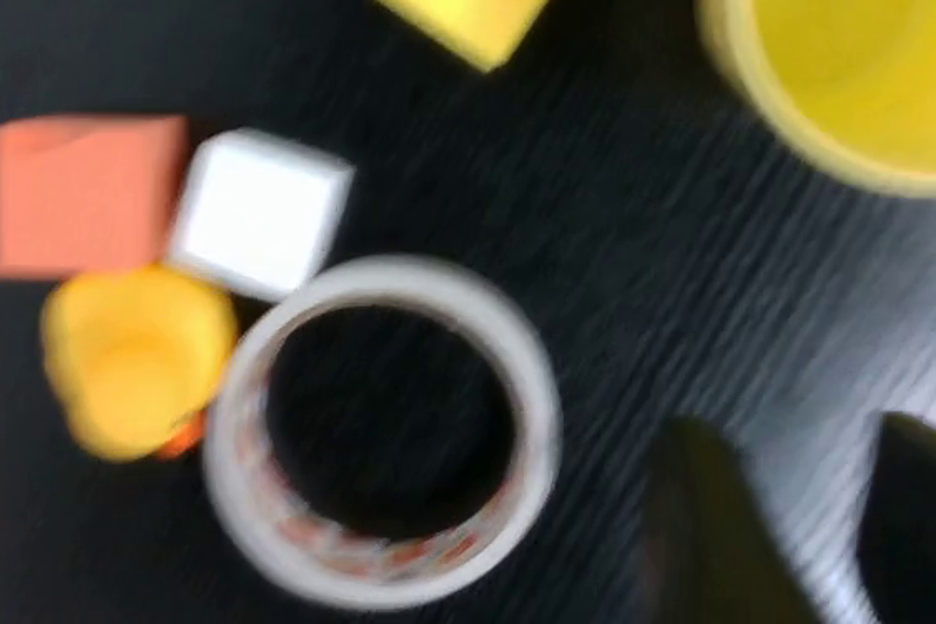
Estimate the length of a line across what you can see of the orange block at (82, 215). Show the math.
Real size ≈ 4.1 cm
Edges: (82, 117), (82, 270)
Apparent size = 270 - 117 = 153 px
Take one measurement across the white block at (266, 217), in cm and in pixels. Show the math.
Real size ≈ 4.3 cm
Edges: (184, 191), (331, 238)
Apparent size = sqrt((331 - 184)^2 + (238 - 191)^2) = 154 px
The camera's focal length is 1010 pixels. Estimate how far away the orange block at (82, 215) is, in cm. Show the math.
Depth = focal length * real size / apparent size = 1010 * 4.1 / 153 = 27.1 cm
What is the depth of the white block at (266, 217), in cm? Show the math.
Depth = focal length * real size / apparent size = 1010 * 4.3 / 154 = 28.2 cm
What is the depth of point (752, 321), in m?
0.285
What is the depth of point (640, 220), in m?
0.285
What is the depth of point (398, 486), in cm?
29.9
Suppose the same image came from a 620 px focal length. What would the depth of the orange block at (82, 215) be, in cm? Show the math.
Depth = focal length * real size / apparent size = 620 * 4.1 / 153 = 16.6 cm
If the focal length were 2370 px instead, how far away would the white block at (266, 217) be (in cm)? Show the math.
Depth = focal length * real size / apparent size = 2370 * 4.3 / 154 = 66.2 cm
